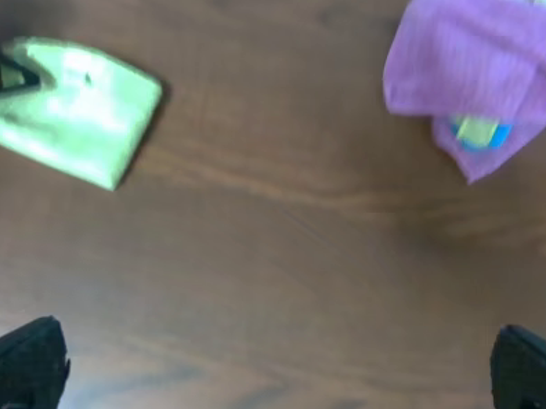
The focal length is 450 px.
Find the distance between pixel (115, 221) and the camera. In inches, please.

17.8 inches

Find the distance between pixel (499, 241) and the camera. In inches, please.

19.3 inches

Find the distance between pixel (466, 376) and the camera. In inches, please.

17.4 inches

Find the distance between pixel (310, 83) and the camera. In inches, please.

20.9 inches

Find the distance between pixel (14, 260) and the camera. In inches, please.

17.0 inches

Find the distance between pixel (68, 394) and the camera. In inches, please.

15.8 inches

